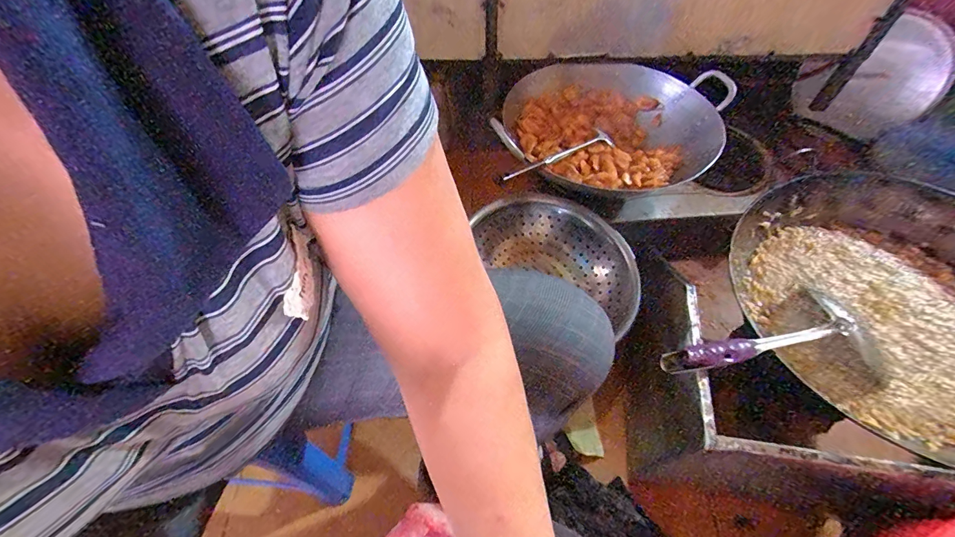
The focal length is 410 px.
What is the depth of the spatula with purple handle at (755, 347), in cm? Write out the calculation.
Opposite edges: (660, 358), (878, 352)
True size ≈ 29.7 cm
Size in pixels = √((878 - 660)² + (358 - 352)²) = 218 px
Distance from the camera = focal length · true size / size in pixels = 410 · 29.7 / 218 = 55.9 cm
